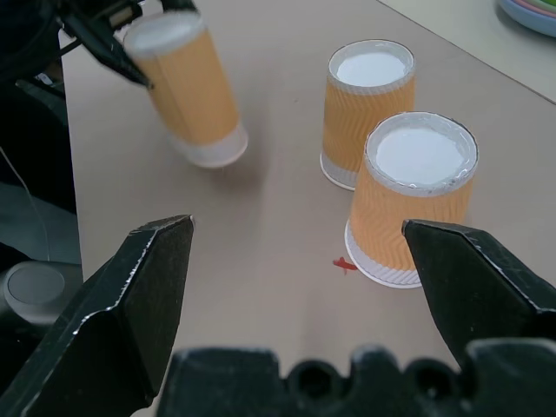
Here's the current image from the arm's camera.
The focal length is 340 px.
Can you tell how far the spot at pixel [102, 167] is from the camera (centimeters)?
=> That's 32.6 centimeters.
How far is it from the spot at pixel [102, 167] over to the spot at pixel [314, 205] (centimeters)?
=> Estimated: 20.8 centimeters.
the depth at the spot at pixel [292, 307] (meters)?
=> Somewhere near 0.220 meters.
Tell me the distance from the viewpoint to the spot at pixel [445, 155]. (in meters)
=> Close to 0.167 meters.
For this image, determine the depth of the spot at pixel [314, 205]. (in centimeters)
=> Approximately 26.6 centimeters.
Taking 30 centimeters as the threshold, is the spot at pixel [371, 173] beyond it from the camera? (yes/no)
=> No.
